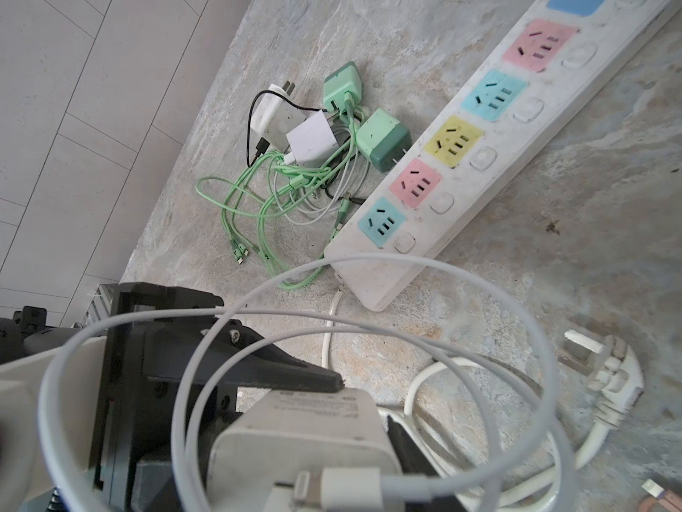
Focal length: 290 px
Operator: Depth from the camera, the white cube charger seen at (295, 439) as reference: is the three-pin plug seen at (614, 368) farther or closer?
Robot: farther
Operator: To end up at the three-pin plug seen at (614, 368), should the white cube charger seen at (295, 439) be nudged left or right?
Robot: right
